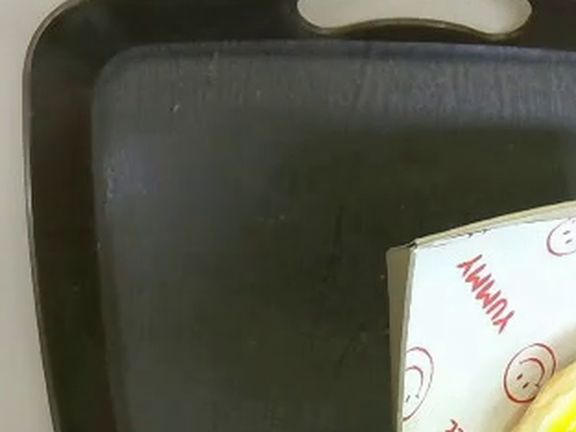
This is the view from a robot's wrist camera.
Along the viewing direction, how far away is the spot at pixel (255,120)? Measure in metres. ~0.257m
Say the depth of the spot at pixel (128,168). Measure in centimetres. ~26.4cm
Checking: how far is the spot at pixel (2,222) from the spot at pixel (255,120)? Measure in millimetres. ~120mm
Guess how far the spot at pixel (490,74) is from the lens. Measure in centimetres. ~24.5cm
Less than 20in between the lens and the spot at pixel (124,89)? yep
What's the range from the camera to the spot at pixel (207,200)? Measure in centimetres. ~26.3cm
